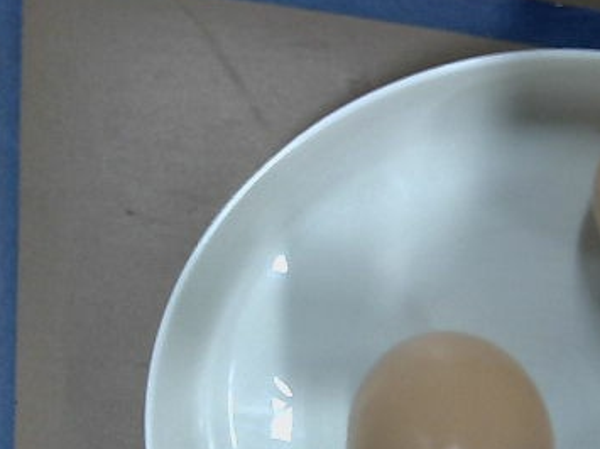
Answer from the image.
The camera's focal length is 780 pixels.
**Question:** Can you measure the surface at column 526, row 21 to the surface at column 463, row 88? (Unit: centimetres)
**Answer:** Around 2.3 centimeters

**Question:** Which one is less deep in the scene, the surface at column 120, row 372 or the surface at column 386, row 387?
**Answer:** The surface at column 386, row 387

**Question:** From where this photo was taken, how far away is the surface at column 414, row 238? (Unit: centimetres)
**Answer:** Around 18.5 centimeters

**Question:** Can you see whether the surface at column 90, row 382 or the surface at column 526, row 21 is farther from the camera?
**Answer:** The surface at column 90, row 382

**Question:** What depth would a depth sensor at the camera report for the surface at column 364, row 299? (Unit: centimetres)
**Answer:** Around 19.0 centimeters

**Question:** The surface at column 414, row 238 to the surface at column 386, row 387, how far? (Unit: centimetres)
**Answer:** Around 3.7 centimeters

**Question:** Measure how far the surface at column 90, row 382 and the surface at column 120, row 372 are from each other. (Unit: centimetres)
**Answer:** Around 0.9 centimeters

